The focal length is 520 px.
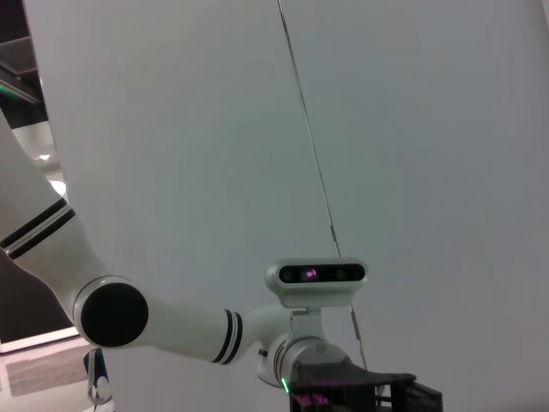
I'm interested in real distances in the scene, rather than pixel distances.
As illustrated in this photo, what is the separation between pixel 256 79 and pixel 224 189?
0.18 meters

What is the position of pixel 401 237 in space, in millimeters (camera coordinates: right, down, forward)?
(193, 48, 826)

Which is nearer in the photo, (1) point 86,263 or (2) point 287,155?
(1) point 86,263

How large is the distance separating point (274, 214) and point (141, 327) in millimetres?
388

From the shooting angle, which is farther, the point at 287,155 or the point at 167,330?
the point at 287,155

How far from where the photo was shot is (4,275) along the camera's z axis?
2943 mm

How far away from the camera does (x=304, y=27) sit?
0.81m

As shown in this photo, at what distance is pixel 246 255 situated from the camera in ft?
2.71

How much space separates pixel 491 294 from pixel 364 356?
0.23 metres

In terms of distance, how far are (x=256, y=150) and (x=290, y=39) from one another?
0.18m

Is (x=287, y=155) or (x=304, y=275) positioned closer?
(x=304, y=275)

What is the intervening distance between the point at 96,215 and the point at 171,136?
170 mm

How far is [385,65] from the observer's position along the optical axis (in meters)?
0.81

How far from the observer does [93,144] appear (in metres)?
0.81

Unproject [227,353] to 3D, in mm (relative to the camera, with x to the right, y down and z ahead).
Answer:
(-53, 147, 526)

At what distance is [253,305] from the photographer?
2.741 feet

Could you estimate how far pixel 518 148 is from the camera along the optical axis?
0.81 metres

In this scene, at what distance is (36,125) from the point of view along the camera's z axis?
3715 millimetres

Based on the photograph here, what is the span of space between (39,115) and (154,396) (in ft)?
11.15

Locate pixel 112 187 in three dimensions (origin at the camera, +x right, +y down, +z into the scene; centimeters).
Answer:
(-26.2, -3.1, 81.5)

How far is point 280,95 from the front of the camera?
811mm
